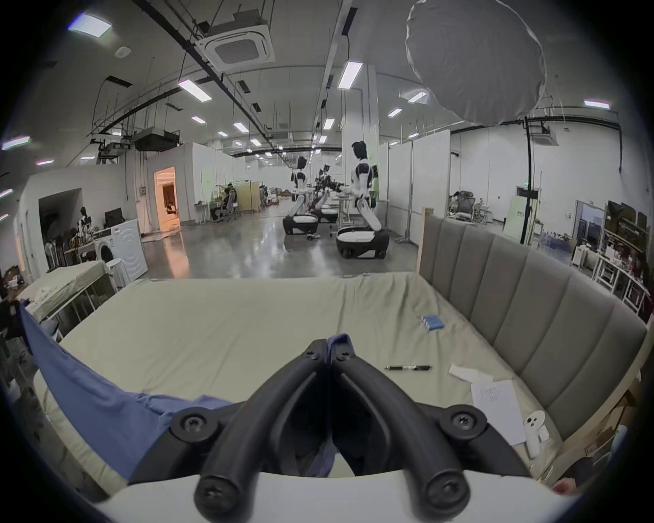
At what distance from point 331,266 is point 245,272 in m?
1.09

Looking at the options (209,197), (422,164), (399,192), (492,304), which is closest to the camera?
(492,304)

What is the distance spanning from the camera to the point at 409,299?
2.631 ft

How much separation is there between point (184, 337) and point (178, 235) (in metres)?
5.75

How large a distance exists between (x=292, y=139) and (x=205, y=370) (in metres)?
9.08

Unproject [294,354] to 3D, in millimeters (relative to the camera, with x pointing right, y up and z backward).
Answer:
(-98, -281, -539)

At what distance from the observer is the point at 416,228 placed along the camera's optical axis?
296.6cm

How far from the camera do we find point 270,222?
5.47 meters

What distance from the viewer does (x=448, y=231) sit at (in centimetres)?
75.4

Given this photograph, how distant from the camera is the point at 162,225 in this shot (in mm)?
5717

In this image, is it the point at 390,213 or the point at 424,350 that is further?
the point at 390,213

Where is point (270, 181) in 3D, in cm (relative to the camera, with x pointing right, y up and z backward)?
(-233.8, 337.3, -746.3)

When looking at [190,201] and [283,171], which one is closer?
[190,201]

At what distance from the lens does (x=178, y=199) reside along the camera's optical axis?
5618mm

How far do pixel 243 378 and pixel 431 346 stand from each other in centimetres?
57.9

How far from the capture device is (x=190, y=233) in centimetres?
473.8

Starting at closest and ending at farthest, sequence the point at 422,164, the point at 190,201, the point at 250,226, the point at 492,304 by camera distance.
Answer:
the point at 492,304 < the point at 422,164 < the point at 250,226 < the point at 190,201

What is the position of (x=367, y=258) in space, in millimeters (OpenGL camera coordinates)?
(543, 41, -2588)

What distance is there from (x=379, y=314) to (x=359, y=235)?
1868 mm

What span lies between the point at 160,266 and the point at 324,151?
730.5 cm

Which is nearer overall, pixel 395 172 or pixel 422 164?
pixel 422 164

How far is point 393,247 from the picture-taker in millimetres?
3064

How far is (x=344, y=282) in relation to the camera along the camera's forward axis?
38.96 inches
